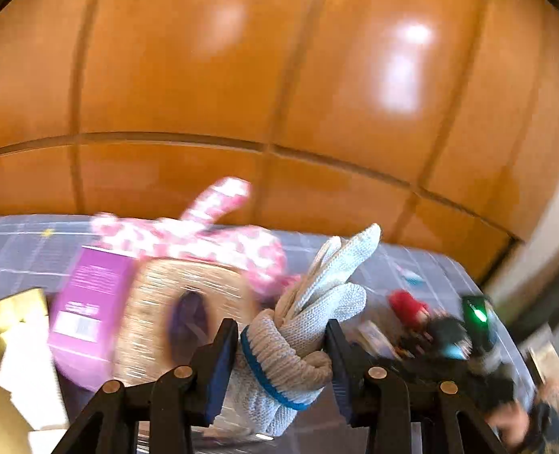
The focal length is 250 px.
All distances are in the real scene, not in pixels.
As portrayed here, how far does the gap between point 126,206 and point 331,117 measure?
0.443m

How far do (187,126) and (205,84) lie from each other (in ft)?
0.271

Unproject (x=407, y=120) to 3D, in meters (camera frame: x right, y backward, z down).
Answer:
(0.276, -0.453, -0.241)

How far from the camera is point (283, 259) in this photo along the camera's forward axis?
0.299m

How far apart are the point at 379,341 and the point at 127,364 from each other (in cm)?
28.9

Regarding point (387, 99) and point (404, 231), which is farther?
point (404, 231)

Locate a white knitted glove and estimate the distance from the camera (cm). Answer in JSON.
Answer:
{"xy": [305, 320], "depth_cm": 10.1}

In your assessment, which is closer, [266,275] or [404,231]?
[266,275]

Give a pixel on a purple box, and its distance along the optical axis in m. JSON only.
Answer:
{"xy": [87, 296], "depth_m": 0.161}

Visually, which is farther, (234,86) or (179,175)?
(179,175)

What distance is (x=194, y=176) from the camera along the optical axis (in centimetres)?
44.6

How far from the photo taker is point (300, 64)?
363 millimetres

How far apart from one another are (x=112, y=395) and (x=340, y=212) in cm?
55.4

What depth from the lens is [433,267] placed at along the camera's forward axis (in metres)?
0.591

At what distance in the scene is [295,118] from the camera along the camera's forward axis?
422 millimetres

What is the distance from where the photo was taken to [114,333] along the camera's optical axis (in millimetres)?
150

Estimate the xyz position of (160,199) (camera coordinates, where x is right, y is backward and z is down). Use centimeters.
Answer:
(-23.8, -45.4, -6.0)

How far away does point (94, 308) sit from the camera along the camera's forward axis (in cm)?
15.6

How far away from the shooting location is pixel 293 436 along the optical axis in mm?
190
